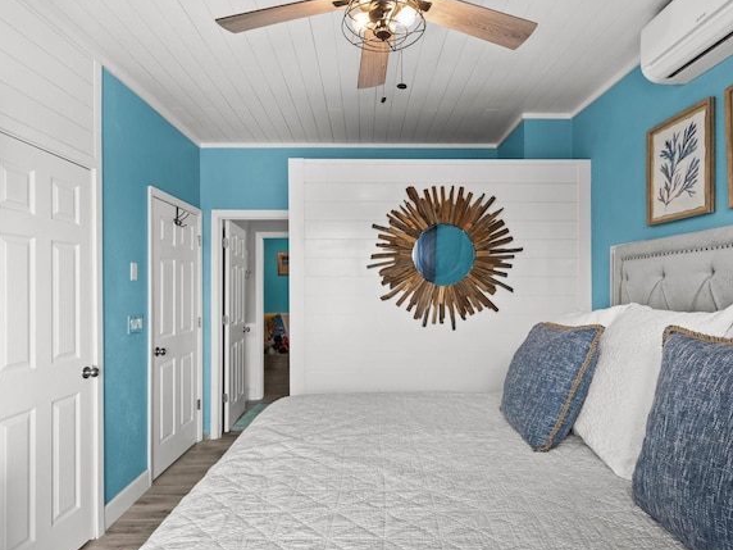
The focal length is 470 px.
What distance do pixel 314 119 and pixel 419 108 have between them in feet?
2.60

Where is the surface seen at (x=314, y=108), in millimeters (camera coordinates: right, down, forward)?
(-361, -1159, 3313)

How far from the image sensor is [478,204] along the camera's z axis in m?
3.05

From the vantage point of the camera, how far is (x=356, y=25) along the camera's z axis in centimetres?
155

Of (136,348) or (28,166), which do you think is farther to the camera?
(136,348)

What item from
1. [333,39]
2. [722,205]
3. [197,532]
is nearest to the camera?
[197,532]

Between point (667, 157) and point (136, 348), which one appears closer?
point (667, 157)

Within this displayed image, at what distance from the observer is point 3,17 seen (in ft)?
6.13

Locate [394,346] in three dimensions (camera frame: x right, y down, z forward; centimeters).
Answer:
(18, 46, 303)

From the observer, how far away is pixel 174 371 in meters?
3.58

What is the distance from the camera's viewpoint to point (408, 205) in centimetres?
304

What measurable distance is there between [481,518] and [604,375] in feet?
2.34

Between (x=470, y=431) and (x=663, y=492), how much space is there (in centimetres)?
77

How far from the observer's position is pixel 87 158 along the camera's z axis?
2430mm

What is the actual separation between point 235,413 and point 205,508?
360cm

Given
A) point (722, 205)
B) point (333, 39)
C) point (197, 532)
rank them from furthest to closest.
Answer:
1. point (333, 39)
2. point (722, 205)
3. point (197, 532)

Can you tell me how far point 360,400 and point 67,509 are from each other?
1.51m

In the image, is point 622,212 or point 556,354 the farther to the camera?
point 622,212

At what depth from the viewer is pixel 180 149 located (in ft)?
12.1

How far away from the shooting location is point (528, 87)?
9.76ft

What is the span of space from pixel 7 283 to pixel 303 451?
1.39 m

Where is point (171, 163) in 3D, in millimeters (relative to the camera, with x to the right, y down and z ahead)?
(-1441, -821, 3499)

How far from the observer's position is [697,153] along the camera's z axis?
2.00m
